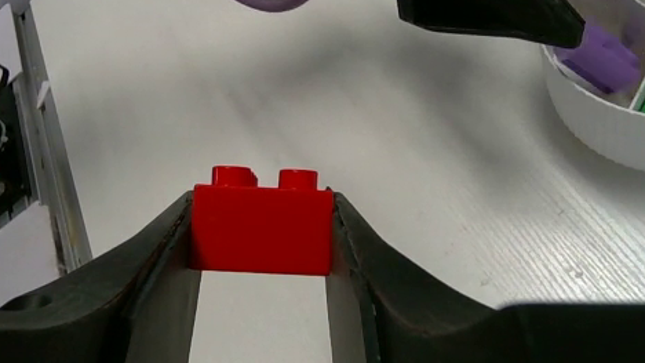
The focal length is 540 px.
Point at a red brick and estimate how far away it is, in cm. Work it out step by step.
Pixel: (261, 220)
Edges: (190, 216), (332, 224)
Span in the image = sqrt((332 - 190)^2 + (224 - 216)^2) = 142 px
Physical span ≈ 3.3 cm
Distance = focal length * physical span / span in the image = 540 * 3.3 / 142 = 12.5 cm
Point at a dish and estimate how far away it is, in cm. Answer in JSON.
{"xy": [619, 130], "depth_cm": 28.6}
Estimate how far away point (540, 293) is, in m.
0.336
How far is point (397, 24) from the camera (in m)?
0.484
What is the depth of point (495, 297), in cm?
34.7
